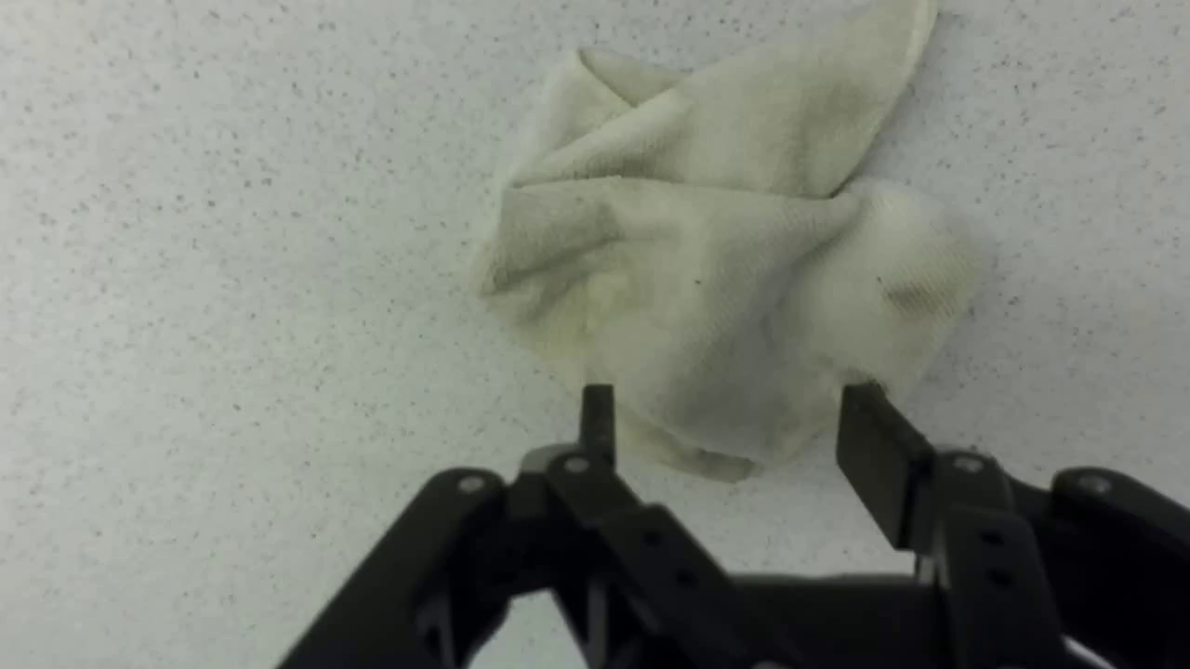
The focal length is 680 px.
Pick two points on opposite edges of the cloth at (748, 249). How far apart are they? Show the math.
True size: about 17.2 cm
Opposite edges: (480, 295), (952, 215)
Size in pixels = sqrt((952 - 480)^2 + (295 - 215)^2) = 479 px
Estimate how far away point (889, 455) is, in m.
0.139
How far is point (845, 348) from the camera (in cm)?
25.1
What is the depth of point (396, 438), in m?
0.278
